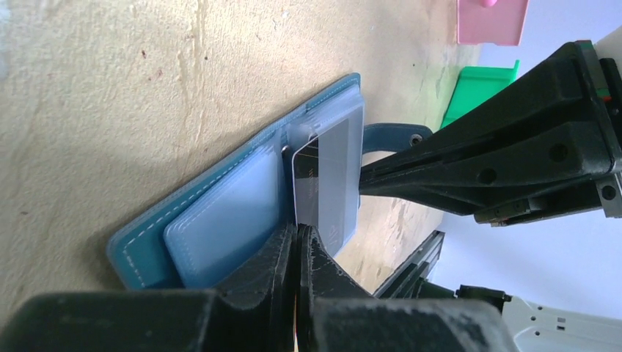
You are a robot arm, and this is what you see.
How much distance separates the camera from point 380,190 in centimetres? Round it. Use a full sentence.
From the look of it, point 380,190 is 20 centimeters from the camera.
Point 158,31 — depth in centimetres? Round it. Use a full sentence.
From the viewpoint of this photo, point 158,31 is 9 centimeters away.
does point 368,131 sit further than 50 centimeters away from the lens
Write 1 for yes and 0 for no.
0
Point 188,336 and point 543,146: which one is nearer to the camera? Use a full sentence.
In the comparison between point 188,336 and point 543,146, the closer to the camera is point 188,336.
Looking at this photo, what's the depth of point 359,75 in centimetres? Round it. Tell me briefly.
The photo places point 359,75 at a depth of 19 centimeters.
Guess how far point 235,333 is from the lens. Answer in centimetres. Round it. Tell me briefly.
The camera sees point 235,333 at a depth of 4 centimeters.
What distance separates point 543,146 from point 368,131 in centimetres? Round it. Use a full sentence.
Measured point to point, point 543,146 and point 368,131 are 10 centimeters apart.
